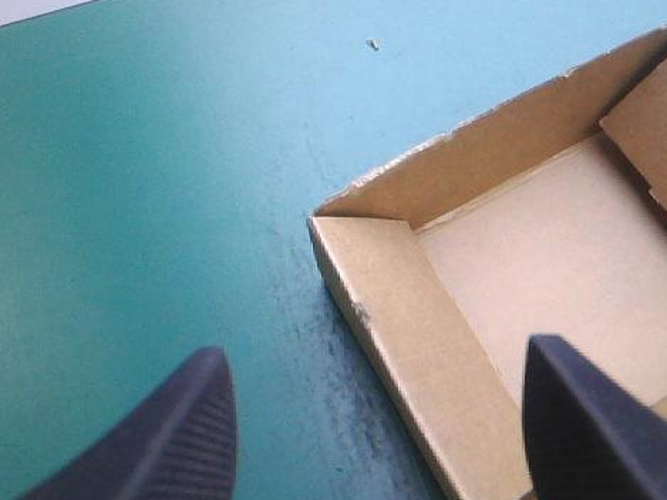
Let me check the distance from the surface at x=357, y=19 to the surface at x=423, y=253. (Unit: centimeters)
Roughly 21.3 cm in a straight line.

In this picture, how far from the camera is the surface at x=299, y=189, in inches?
Roughly 19.3 in.

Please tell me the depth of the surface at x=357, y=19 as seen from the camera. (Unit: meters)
Maybe 0.543 m.

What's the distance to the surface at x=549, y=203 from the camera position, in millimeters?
Looks like 464 mm.

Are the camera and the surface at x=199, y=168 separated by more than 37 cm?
Yes

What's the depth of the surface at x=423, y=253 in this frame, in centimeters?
Its depth is about 44.3 cm.

